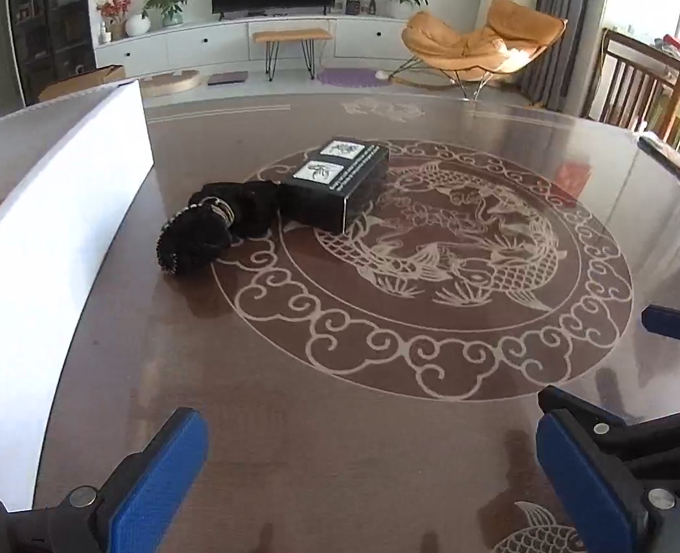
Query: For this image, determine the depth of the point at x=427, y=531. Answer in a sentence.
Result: In camera coordinates, the point at x=427, y=531 has a depth of 0.16m.
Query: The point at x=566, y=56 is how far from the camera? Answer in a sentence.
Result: In camera coordinates, the point at x=566, y=56 has a depth of 2.00m.
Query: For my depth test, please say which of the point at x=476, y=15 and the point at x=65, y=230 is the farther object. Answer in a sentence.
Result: Measured from the camera, the farther of the point at x=476, y=15 and the point at x=65, y=230 is the point at x=476, y=15.
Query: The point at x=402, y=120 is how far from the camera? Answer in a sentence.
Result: The point at x=402, y=120 sits 0.51m from the camera.
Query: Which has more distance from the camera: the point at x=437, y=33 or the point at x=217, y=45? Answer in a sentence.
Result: Given the point at x=217, y=45 and the point at x=437, y=33, the farther one from the lens is the point at x=217, y=45.
